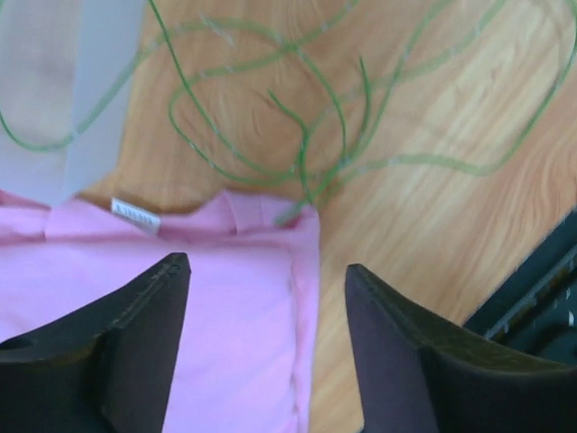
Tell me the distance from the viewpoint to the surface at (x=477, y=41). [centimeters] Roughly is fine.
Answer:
Roughly 22 cm.
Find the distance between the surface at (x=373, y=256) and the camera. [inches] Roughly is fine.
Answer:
Depth: 10 in.
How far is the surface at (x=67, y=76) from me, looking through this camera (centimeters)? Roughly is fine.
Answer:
The surface at (x=67, y=76) sits about 24 cm away.
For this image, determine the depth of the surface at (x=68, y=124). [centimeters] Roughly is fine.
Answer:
25 cm or so.
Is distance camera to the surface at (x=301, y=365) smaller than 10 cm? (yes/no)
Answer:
no
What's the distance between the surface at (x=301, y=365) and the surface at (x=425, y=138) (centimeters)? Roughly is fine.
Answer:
Looks like 16 cm.
